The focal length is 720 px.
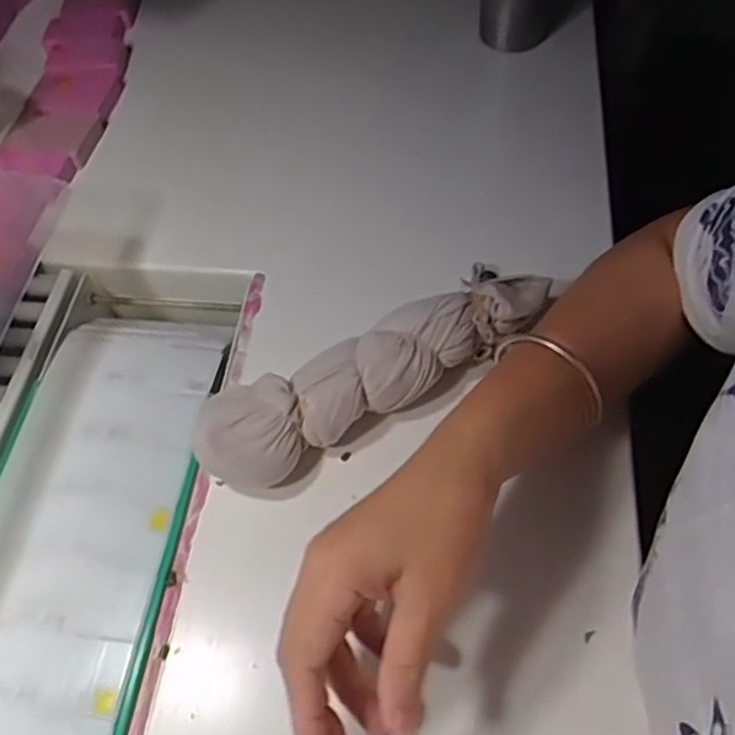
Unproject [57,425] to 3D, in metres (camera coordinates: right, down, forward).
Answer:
(-0.196, 0.037, 0.457)

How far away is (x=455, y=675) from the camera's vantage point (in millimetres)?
370

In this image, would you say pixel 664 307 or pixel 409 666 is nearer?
pixel 409 666

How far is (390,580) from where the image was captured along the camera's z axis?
0.30 m

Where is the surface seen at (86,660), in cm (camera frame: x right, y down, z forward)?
(-14.7, 15.4, 37.7)

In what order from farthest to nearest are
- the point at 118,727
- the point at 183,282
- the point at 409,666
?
the point at 183,282 → the point at 118,727 → the point at 409,666

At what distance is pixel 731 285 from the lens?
350 millimetres

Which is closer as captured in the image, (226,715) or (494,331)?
(226,715)

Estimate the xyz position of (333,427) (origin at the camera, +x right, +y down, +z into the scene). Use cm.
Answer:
(-2.0, 3.5, 42.0)

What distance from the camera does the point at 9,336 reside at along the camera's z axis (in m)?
0.51

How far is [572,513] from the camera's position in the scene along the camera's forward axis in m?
0.41

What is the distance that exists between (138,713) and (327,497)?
0.15 m

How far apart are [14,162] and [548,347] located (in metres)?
0.45

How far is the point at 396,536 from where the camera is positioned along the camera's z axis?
294 mm

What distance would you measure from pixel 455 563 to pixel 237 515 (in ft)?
0.56

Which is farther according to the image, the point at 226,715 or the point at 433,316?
the point at 433,316

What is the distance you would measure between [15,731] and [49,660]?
0.114 feet

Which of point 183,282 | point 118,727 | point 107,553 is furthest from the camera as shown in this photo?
point 183,282

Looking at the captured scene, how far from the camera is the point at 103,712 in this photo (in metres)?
0.36

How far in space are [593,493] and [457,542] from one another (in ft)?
0.46

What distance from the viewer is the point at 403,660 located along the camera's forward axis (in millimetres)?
294

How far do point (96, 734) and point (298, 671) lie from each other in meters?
0.14

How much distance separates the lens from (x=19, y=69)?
698 mm
